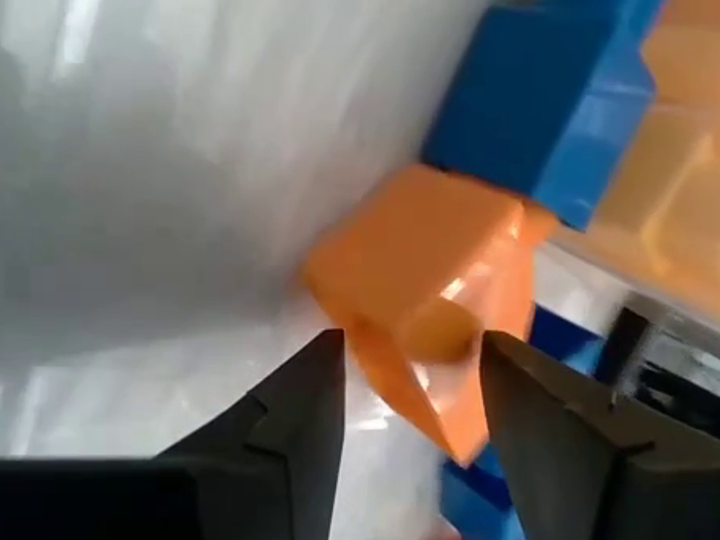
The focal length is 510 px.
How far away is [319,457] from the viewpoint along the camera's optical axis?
77mm

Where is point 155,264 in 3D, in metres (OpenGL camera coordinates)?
(-0.035, 0.001, -0.088)

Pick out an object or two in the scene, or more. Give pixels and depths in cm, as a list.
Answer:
- orange block (430, 296): 9.2 cm

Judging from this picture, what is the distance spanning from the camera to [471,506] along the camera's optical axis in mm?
191

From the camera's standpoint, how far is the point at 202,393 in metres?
0.106

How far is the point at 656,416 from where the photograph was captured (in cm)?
6.8

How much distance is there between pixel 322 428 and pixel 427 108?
75mm

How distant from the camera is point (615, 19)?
92 millimetres

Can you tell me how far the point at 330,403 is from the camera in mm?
84

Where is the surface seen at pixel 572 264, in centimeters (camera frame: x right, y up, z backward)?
(8.0, 0.2, -19.4)

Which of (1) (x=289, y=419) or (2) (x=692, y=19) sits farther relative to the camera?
(2) (x=692, y=19)

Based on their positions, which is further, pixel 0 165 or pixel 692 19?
pixel 692 19

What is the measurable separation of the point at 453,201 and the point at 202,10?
0.184 feet

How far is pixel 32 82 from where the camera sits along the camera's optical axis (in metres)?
0.066

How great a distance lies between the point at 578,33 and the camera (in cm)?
9.5

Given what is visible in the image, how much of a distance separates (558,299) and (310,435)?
16.3 cm

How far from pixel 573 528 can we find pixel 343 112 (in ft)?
0.262

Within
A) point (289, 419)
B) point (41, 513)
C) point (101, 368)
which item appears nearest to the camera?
point (41, 513)
